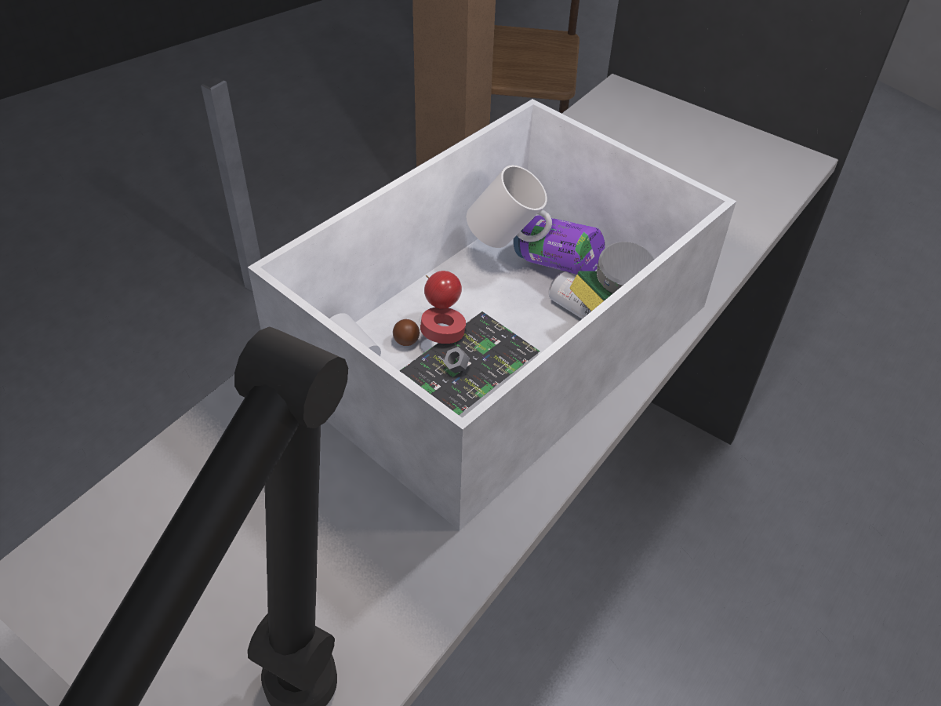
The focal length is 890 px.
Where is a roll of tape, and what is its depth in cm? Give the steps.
Position in the image: (440, 332)
Endpoints: (420, 325), (465, 325)
Size in pixels = 465 - 420 = 45 px
Real size ~ 7.0 cm
Distance = focal length * real size / size in pixels = 890 * 7.0 / 45 = 138.4 cm
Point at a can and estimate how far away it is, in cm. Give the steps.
Position in the image: (621, 264)
Endpoints: (598, 279), (639, 245)
Size in pixels = sqrt((639 - 598)**2 + (279 - 245)**2) = 53 px
Real size ~ 8.4 cm
Distance = focal length * real size / size in pixels = 890 * 8.4 / 53 = 141.1 cm
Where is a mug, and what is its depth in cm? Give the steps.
Position in the image: (505, 212)
Endpoints: (487, 244), (540, 184)
Size in pixels = sqrt((540 - 487)**2 + (244 - 184)**2) = 80 px
Real size ~ 13.1 cm
Distance = focal length * real size / size in pixels = 890 * 13.1 / 80 = 145.7 cm
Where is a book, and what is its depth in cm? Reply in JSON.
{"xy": [482, 369], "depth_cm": 134.7}
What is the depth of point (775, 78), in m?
1.775
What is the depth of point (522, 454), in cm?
121.5
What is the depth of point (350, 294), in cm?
139.3
